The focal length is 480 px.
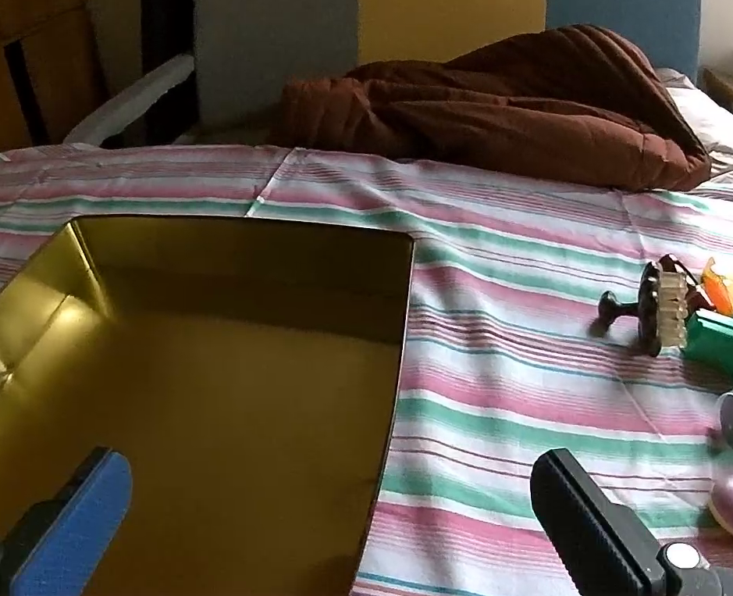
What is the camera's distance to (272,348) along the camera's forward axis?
295 millimetres

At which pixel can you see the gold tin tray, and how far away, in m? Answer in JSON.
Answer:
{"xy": [209, 388], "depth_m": 0.273}

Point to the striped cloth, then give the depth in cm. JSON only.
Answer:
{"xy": [490, 427], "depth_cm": 25.5}

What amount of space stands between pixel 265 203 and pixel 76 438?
0.857 ft

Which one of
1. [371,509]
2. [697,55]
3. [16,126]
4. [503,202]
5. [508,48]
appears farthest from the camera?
[16,126]

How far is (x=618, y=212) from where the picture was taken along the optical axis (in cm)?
42.7

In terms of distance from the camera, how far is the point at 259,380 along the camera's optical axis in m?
0.278

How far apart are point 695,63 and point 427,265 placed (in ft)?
3.112

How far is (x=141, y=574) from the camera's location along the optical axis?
7.42 inches

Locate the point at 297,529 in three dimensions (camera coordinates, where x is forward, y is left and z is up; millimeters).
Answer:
(212, 32, -112)

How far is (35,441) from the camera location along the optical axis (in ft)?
0.779

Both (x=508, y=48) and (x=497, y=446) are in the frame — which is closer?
(x=497, y=446)

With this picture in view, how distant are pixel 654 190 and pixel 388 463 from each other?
0.436 meters

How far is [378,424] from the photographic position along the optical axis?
0.839 feet

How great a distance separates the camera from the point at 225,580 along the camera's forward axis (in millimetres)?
191

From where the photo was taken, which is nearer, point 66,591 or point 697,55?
point 66,591

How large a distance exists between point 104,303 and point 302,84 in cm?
30.3

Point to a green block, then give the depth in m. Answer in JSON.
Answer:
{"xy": [724, 341], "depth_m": 0.275}

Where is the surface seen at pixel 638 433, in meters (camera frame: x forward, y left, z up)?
(0.253, -0.168, -0.082)

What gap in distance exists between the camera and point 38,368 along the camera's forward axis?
0.281m
